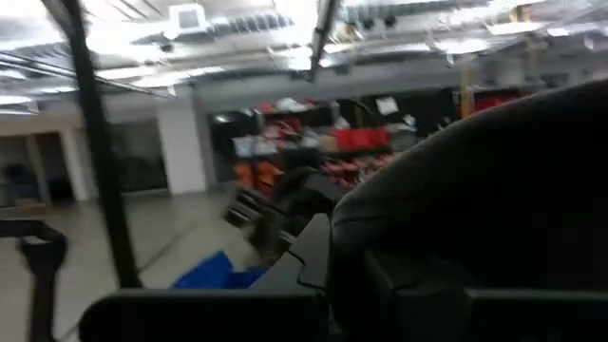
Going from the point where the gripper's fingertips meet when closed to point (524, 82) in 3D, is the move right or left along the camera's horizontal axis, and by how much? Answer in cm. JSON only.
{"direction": "right", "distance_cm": 352.3}

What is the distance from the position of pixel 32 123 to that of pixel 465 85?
273.17 inches

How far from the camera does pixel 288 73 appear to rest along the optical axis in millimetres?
5255

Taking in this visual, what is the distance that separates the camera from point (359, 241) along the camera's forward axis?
3.21 inches

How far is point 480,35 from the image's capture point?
4.804 m

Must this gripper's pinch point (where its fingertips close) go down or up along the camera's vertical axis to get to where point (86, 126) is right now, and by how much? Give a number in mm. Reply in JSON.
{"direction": "up", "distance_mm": 108}

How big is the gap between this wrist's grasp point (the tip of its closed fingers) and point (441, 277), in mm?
50

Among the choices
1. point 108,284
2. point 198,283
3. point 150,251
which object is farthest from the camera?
point 150,251

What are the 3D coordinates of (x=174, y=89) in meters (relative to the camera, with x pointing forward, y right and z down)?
(5.304, -2.285, -1.455)

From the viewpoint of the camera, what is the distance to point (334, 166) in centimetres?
233.5

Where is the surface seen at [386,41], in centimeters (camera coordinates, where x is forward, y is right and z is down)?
(465.3, 123.6, -201.8)

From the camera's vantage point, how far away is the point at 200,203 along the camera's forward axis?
552.6 cm

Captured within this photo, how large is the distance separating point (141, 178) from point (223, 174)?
1.414 metres

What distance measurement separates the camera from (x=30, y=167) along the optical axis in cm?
476.2

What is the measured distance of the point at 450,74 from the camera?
5033mm

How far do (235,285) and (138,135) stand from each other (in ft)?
12.630

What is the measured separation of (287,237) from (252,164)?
242.1cm

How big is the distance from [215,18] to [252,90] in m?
1.632

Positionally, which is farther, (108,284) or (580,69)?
(580,69)

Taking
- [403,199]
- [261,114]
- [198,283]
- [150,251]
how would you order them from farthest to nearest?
[261,114], [150,251], [198,283], [403,199]

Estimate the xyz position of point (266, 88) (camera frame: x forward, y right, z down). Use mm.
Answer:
(5303, -675, -1465)

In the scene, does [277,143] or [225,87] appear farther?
[225,87]

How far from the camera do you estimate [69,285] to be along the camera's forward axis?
3.193 m

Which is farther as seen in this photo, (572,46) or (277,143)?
(572,46)

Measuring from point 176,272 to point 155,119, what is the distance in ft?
10.131

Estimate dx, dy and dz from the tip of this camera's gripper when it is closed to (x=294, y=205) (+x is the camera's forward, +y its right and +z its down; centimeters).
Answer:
(30.7, -2.5, 2.6)

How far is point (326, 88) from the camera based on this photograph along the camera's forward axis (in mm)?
5223
